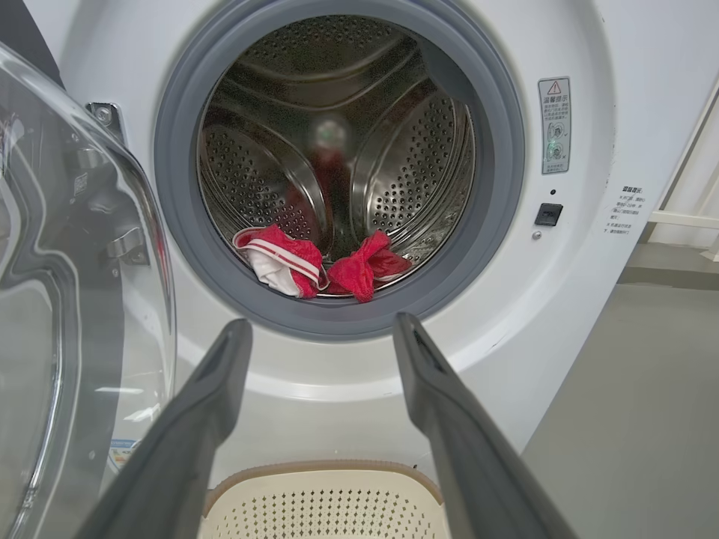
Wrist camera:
- The surface at (628, 359) — depth?
- Around 90.7 cm.
- For the log: distance between the surface at (55, 30) and the surface at (94, 105)?
- Approximately 5.1 cm.
- What distance is the surface at (514, 128) from the camera at?
- 30.4 cm from the camera.
- Give the depth of the surface at (94, 105) relative to the camera.
- About 24.9 cm from the camera.
- Which is at a greater distance from the camera, the surface at (493, 218) or the surface at (55, 30)?
- The surface at (493, 218) is deeper.
